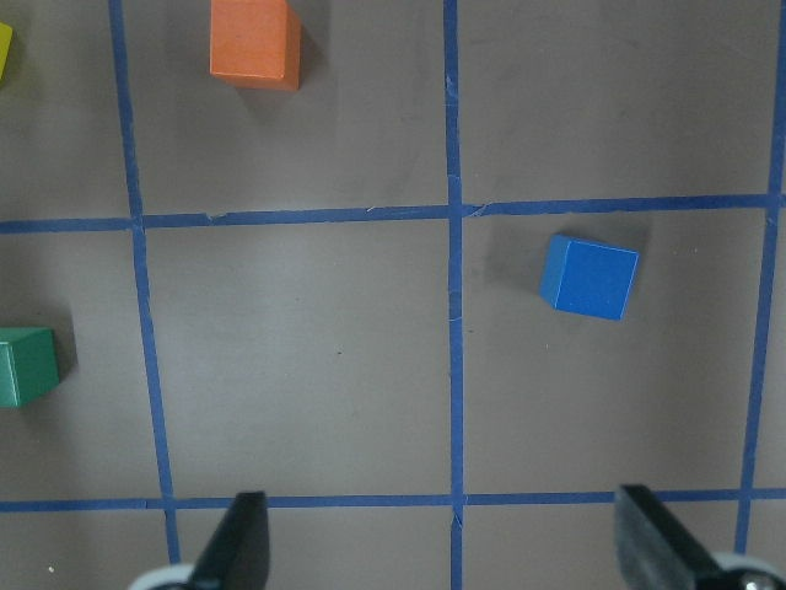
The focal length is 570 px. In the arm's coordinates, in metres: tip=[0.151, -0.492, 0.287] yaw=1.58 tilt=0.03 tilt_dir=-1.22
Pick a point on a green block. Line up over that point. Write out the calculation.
Green block: at (28, 365)
Going straight down, the gripper lands at: (423, 322)
Offset right in the picture: about -0.300 m
Offset up in the picture: about -0.023 m
Picture right, in the arm's axes = (cos(yaw), sin(yaw)) = (cos(1.58), sin(1.58)) = (-0.009, 1.000)
Picture up, in the arm's axes = (-sin(yaw), cos(yaw)) = (-1.000, -0.009)
Move = offset right * picture right + offset up * picture up = -0.300 * (-0.009, 1.000) + (-0.023) * (-1.000, -0.009) = (0.026, -0.300) m
New position = tip + move = (0.151, -0.492) + (0.026, -0.300) = (0.177, -0.792) m
Length of the move = sqrt(0.026^2 + (-0.300)^2) = 0.301 m
Lined up to begin with (within 0.02 m)? 0.301 >= 0.02, so no
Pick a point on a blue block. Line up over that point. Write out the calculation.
Blue block: at (587, 275)
Going straight down, the gripper lands at: (423, 322)
Offset right in the picture: about 0.111 m
Offset up in the picture: about 0.040 m
Picture right, in the arm's axes = (cos(yaw), sin(yaw)) = (cos(1.58), sin(1.58)) = (-0.009, 1.000)
Picture up, in the arm's axes = (-sin(yaw), cos(yaw)) = (-1.000, -0.009)
Move = offset right * picture right + offset up * picture up = 0.111 * (-0.009, 1.000) + 0.040 * (-1.000, -0.009) = (-0.041, 0.111) m
New position = tip + move = (0.151, -0.492) + (-0.041, 0.111) = (0.110, -0.381) m
Length of the move = sqrt((-0.041)^2 + 0.111^2) = 0.118 m
Lined up to begin with (within 0.02 m)? 0.118 >= 0.02, so no
